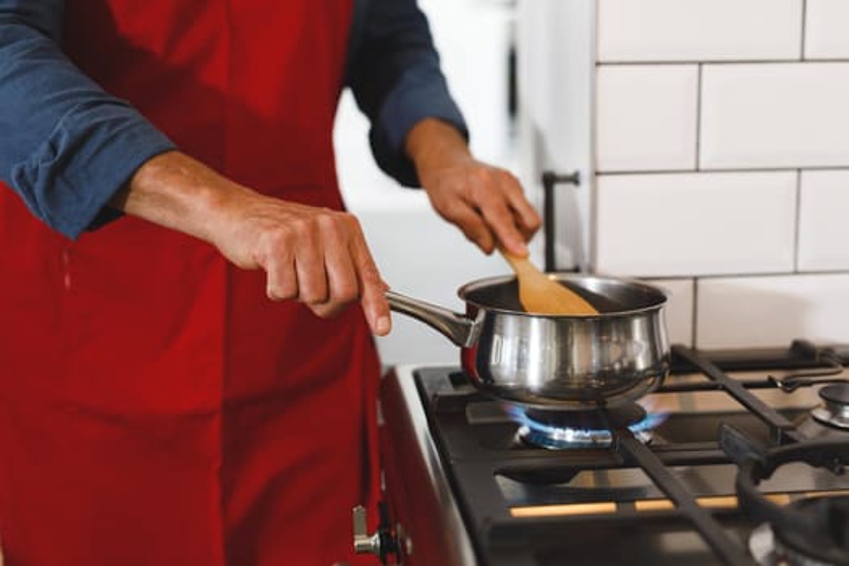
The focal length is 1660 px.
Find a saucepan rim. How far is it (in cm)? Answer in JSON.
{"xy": [587, 293], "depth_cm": 142.4}
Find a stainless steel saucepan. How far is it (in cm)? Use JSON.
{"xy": [555, 342], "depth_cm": 125.7}
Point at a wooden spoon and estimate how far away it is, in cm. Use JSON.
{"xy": [545, 291], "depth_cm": 138.5}
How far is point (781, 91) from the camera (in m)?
1.499
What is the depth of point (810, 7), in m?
1.488
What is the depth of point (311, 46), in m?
1.496
